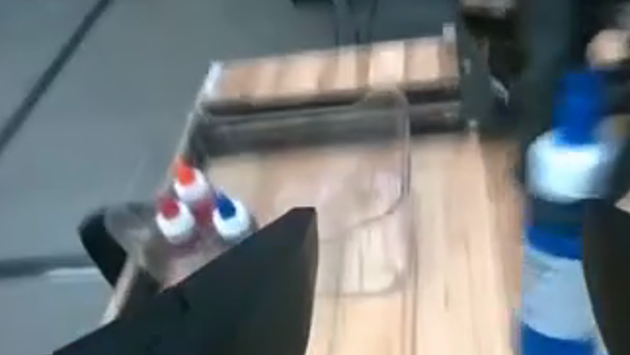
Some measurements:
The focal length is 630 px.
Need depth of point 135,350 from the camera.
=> Roughly 6.4 cm.
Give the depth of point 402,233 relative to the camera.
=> About 60.8 cm.
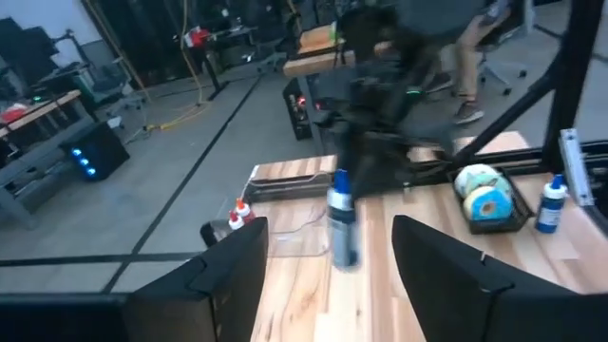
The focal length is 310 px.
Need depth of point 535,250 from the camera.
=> Roughly 53.9 cm.
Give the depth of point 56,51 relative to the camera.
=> About 403.3 cm.
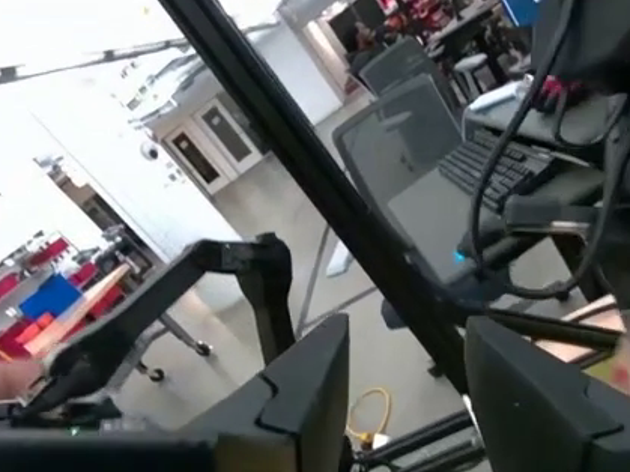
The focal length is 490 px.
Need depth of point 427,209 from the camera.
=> Roughly 120.9 cm.
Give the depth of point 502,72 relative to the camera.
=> About 312.8 cm.
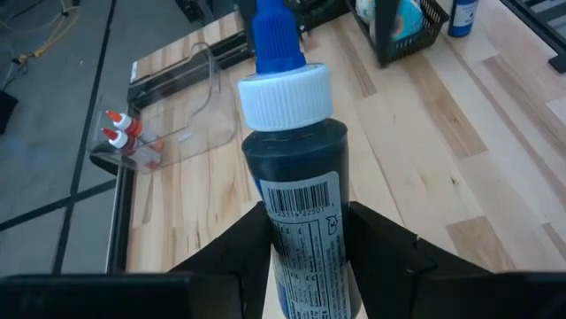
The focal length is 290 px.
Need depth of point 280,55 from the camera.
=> Roughly 8.0 cm.
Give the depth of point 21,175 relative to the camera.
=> About 237.4 cm.
